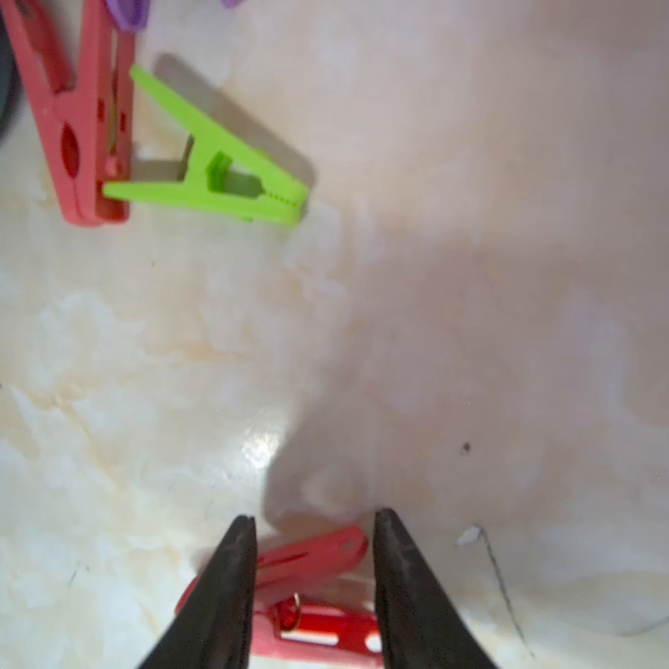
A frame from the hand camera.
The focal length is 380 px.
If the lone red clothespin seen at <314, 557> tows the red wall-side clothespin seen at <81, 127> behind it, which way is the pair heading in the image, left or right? right
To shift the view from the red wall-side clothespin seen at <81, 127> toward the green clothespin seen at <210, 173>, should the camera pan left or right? right
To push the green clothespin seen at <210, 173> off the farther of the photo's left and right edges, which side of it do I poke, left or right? left
